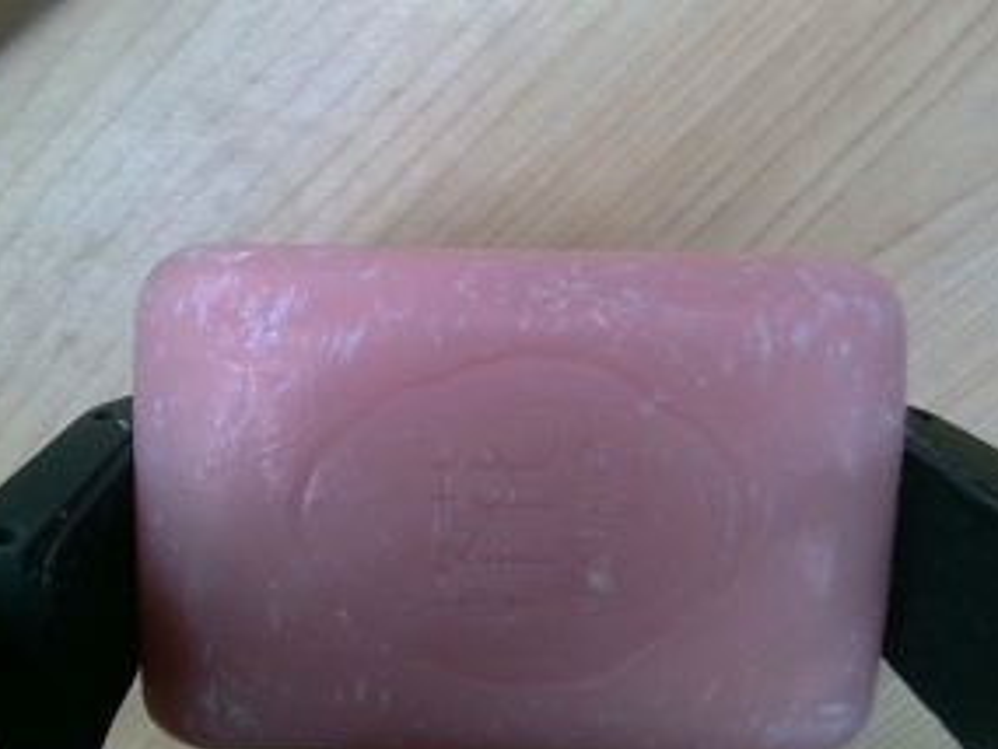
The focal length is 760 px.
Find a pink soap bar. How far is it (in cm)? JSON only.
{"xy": [516, 463], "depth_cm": 7.0}
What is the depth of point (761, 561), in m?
0.071
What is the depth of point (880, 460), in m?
0.071
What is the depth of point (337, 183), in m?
0.119
